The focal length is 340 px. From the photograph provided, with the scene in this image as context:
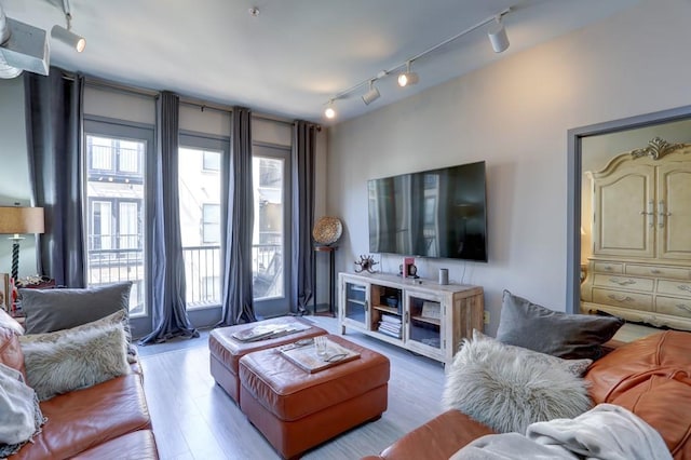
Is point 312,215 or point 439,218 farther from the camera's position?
point 312,215

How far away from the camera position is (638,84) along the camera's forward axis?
2.23 meters

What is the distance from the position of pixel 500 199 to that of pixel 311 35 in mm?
2067

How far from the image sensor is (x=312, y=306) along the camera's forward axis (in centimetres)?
484

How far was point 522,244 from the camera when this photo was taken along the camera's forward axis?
112 inches

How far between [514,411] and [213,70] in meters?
3.44

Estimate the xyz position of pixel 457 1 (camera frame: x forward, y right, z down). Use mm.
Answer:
(2193, 722, -1475)

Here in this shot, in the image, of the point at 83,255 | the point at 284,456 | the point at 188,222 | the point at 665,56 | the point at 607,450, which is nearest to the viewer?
the point at 607,450

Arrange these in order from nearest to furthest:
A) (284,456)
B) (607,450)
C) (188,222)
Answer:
(607,450)
(284,456)
(188,222)

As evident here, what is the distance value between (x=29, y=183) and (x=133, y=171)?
2.83 ft

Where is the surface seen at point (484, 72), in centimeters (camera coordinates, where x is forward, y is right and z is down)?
(307, 126, -142)

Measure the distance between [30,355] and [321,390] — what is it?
143 cm

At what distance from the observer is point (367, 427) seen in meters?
2.08

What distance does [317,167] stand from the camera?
195 inches

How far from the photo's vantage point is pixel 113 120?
3.48 meters

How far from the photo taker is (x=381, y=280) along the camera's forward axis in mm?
3473

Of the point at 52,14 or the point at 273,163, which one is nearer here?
the point at 52,14

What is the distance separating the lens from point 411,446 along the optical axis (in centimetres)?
128

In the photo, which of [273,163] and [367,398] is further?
[273,163]

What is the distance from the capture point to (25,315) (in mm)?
1975

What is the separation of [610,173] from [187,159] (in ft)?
16.6

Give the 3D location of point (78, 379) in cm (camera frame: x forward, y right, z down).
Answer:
(170, -134, 75)

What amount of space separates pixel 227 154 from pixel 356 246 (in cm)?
200
